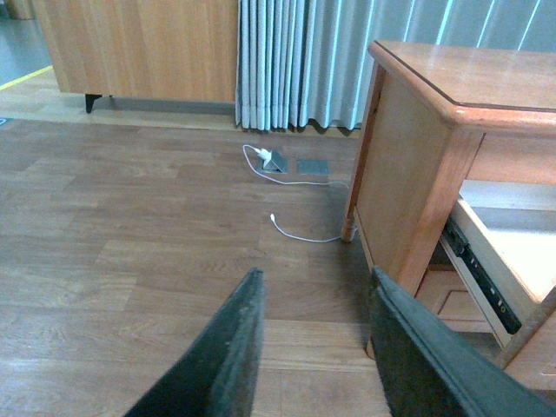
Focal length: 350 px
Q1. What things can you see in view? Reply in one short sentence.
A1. I can see a plank floor, a wooden desk with an open drawer, vertical blinds, a white cord, a wooden cabinet and two dark gripper fingers.

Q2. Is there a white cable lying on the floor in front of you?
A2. Yes, there is.

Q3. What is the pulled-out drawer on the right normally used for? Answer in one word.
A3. Storage

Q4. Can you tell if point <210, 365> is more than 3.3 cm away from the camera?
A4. yes

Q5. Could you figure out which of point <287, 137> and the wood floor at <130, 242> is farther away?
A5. Point <287, 137> is the farther one.

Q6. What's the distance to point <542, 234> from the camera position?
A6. Depth: 52.9 cm.

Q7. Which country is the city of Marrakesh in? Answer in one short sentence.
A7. Marrakesh is in Morocco.

